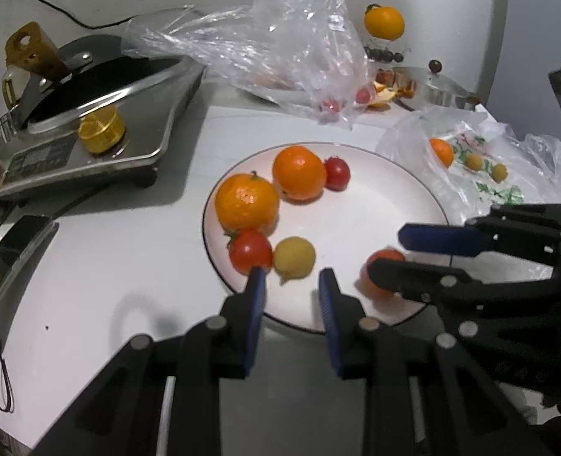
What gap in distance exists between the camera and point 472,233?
110 mm

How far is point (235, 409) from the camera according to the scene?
0.111 metres

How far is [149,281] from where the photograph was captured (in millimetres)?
166

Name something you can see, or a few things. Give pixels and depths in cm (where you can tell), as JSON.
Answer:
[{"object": "red tomato", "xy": [389, 255]}, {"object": "small yellow fruit", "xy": [293, 257], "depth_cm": 14.8}, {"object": "white plate", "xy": [374, 210], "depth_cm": 20.6}]

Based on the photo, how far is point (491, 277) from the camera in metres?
0.157

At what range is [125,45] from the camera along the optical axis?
25.7cm

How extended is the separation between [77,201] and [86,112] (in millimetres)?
99

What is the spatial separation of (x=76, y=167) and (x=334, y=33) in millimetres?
372

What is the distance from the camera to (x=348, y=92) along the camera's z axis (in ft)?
1.076

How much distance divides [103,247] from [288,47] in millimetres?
323

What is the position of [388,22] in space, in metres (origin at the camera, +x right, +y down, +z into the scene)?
(0.235, -0.449, 0.385)

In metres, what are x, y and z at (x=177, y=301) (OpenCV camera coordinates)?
(-0.069, 0.050, 0.157)

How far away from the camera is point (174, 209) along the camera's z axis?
0.708ft

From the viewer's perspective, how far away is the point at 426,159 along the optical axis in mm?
192

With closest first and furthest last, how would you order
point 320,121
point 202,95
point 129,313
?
1. point 129,313
2. point 320,121
3. point 202,95

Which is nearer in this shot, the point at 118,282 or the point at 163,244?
the point at 118,282

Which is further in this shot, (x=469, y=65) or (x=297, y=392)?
(x=469, y=65)

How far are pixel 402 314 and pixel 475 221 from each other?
7.0 centimetres
